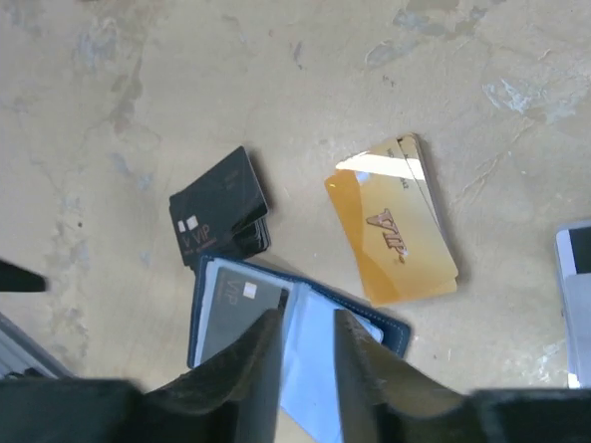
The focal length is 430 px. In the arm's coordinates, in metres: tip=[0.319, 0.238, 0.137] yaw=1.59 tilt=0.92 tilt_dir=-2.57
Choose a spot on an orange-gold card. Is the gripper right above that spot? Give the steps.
Orange-gold card: at (405, 263)
Where the gripper would land: (424, 280)
Error right in the picture ≈ -0.012 m
Error up in the picture ≈ 0.009 m
Picture right, in the arm's axes = (cos(yaw), sin(yaw)) = (cos(1.59), sin(1.59)) = (-0.019, 1.000)
Picture up, in the arm's axes = (-sin(yaw), cos(yaw)) = (-1.000, -0.019)
Move = error right × picture right + error up × picture up = -0.012 × (-0.019, 1.000) + 0.009 × (-1.000, -0.019) = (-0.009, -0.012) m
Goal = tip + move = (0.319, 0.238) + (-0.009, -0.012) = (0.310, 0.226) m
Distance to move = √((-0.009)² + (-0.012)²) = 0.015 m
Lined up (within 0.02 m)? 0.015 < 0.02, so yes
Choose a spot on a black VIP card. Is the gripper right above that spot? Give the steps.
Black VIP card: at (217, 208)
Where the gripper would land: (424, 280)
Error right in the picture ≈ -0.159 m
Error up in the picture ≈ 0.042 m
Picture right, in the arm's axes = (cos(yaw), sin(yaw)) = (cos(1.59), sin(1.59)) = (-0.019, 1.000)
Picture up, in the arm's axes = (-sin(yaw), cos(yaw)) = (-1.000, -0.019)
Move = error right × picture right + error up × picture up = -0.159 × (-0.019, 1.000) + 0.042 × (-1.000, -0.019) = (-0.039, -0.160) m
Goal = tip + move = (0.319, 0.238) + (-0.039, -0.160) = (0.280, 0.078) m
Distance to move = √((-0.039)² + (-0.160)²) = 0.165 m
Lined up (within 0.02 m)? 0.165 ≥ 0.02, so no
